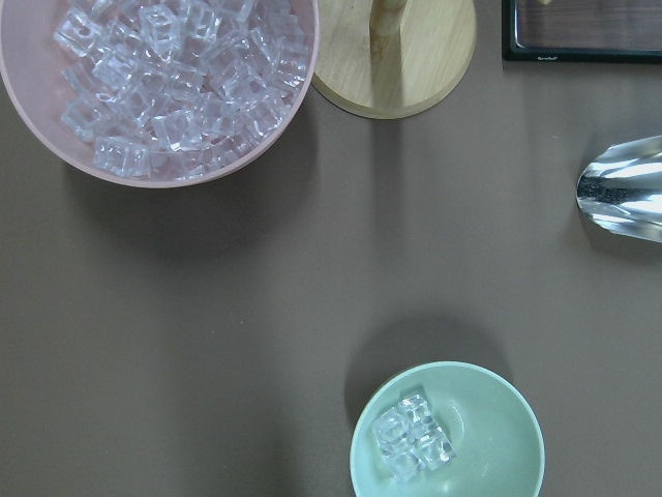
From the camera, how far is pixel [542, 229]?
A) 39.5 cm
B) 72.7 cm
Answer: A
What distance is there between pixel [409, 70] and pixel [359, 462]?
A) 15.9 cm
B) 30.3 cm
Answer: B
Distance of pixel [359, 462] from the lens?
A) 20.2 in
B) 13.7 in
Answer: B
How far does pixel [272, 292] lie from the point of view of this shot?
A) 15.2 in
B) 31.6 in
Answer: A
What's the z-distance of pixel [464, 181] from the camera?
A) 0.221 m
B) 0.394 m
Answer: B
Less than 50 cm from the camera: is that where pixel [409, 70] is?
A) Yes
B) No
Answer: A
